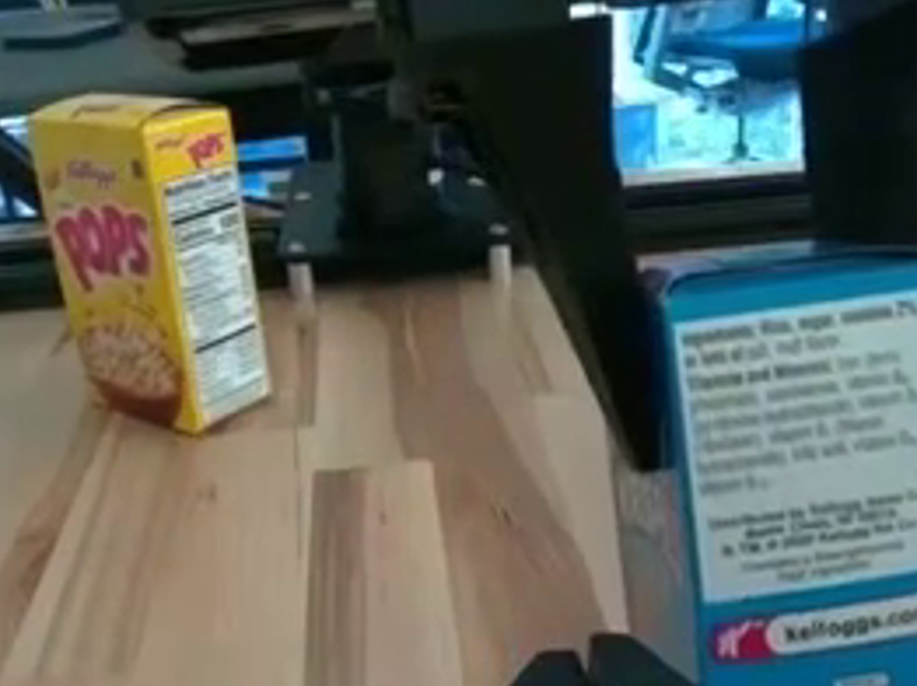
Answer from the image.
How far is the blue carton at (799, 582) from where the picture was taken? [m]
about 0.170 meters

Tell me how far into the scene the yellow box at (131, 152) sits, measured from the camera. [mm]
about 411 millimeters

